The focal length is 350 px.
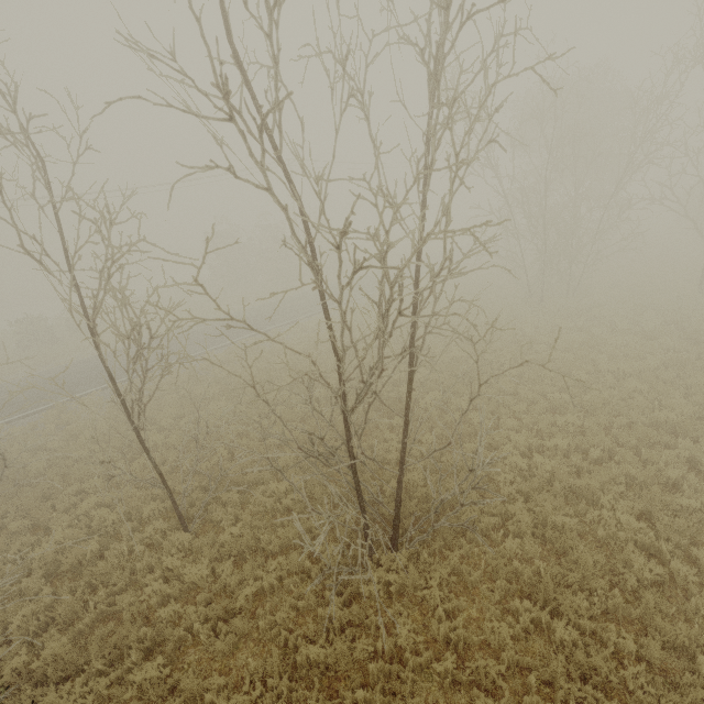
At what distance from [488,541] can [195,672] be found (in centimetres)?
604

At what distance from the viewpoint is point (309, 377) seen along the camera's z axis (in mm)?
4887

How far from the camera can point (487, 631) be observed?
592 centimetres

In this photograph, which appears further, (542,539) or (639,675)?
(542,539)

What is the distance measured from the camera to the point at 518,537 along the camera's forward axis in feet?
25.3

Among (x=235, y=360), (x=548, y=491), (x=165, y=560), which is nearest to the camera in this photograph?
(x=165, y=560)

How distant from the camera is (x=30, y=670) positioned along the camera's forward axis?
653cm

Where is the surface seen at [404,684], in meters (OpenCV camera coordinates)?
(0.84, 5.38, 5.69)

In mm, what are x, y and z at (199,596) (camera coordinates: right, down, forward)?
(-3156, 5071, 7293)

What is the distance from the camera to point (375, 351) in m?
17.0

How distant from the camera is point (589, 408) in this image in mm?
10984

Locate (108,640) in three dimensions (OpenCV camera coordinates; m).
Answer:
(-4.52, 5.36, 6.53)

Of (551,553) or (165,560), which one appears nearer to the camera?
(551,553)

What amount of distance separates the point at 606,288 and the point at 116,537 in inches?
1018

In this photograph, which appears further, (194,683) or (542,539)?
(542,539)

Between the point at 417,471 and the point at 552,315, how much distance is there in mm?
13488

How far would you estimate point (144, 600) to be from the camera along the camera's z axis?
25.2 feet

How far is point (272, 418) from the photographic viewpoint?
42.3ft

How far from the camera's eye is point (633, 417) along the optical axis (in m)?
10.3

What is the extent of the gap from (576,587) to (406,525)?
3.31 metres

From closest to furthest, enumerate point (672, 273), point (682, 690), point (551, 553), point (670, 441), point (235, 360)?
1. point (682, 690)
2. point (551, 553)
3. point (670, 441)
4. point (235, 360)
5. point (672, 273)
